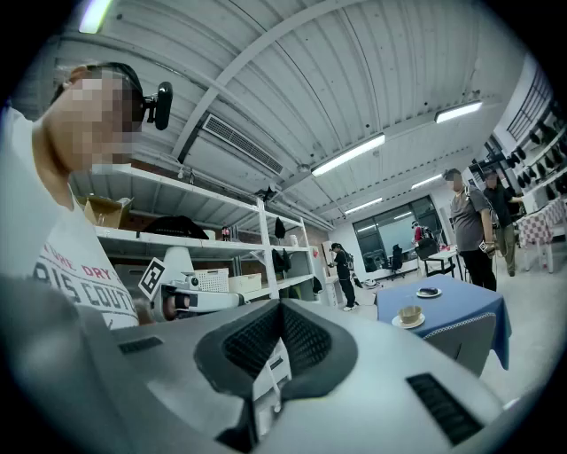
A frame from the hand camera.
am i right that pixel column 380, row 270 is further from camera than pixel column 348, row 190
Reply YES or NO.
YES
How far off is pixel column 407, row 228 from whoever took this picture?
3.95 m from the camera.
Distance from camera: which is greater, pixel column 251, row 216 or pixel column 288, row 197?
Pixel column 288, row 197 is further away.
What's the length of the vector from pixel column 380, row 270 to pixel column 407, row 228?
It's about 1.89 m.
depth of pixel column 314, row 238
About 4.19 m.
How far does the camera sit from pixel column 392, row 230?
Roughly 4.30 m.
